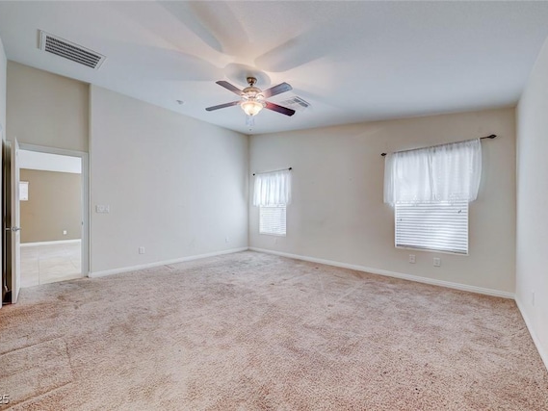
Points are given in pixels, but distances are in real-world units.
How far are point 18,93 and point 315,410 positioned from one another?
4.91 metres

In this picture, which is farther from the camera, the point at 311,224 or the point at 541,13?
the point at 311,224

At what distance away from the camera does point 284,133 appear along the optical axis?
19.8 feet

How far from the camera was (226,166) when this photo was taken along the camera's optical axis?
620 centimetres

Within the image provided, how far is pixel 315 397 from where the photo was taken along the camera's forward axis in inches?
67.6

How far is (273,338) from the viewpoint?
2437 mm

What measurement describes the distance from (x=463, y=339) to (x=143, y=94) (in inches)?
200

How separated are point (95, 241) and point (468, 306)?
17.2 feet

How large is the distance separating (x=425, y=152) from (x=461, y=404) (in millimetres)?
3472

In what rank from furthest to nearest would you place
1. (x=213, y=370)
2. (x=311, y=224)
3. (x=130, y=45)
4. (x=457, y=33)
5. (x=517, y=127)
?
1. (x=311, y=224)
2. (x=517, y=127)
3. (x=130, y=45)
4. (x=457, y=33)
5. (x=213, y=370)

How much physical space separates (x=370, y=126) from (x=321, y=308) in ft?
10.8

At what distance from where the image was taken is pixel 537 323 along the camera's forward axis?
8.11 feet

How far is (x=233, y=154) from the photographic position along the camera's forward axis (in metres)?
6.34

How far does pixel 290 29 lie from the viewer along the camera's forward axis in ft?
7.81

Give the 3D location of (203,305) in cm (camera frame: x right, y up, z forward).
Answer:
(-83, -118, 315)

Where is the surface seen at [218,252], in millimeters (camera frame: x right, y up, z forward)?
(-1271, -1062, 6037)

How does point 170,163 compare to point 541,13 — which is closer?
point 541,13

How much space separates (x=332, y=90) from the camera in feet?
11.9

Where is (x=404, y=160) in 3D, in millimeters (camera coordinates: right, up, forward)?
(2097, 729, 4446)

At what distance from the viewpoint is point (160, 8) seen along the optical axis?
218 cm

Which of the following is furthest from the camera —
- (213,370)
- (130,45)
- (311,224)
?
(311,224)

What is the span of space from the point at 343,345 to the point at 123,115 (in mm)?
4574

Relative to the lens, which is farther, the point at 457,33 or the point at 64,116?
the point at 64,116
